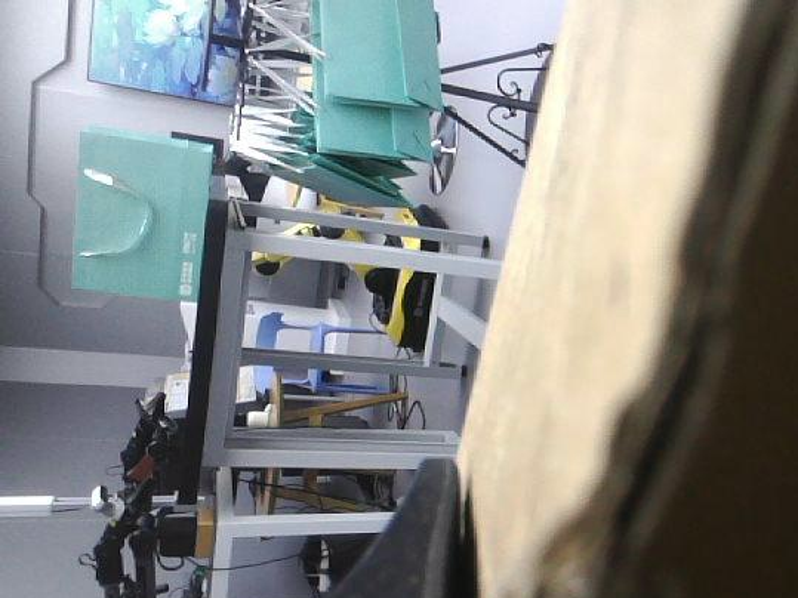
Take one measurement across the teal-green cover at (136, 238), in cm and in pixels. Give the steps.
Physical size ≈ 49.6 cm
Edges: (130, 295), (148, 135)
Size in pixels = √((148 - 130)² + (295 - 135)²) = 161 px
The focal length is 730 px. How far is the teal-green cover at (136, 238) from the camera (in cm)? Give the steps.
Distance = focal length × physical size / size in pixels = 730 × 49.6 / 161 = 224.9 cm
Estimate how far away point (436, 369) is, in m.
3.84
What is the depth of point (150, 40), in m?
4.74
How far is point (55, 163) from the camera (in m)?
5.04
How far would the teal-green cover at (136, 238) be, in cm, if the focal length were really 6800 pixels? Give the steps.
Distance = focal length × physical size / size in pixels = 6800 × 49.6 / 161 = 2094.9 cm
